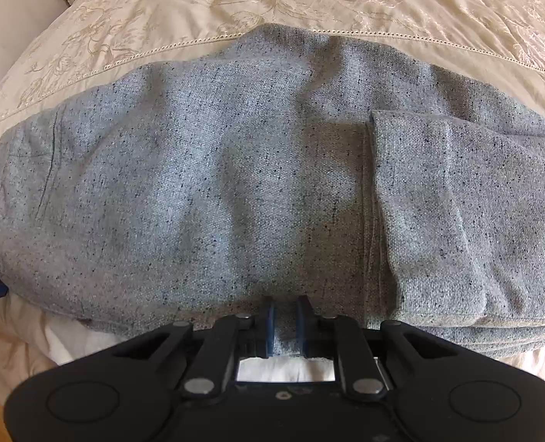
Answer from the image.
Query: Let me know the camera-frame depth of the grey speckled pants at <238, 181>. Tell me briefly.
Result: 16.9 cm.
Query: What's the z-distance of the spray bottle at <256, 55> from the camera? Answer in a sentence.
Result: I don't see a spray bottle.
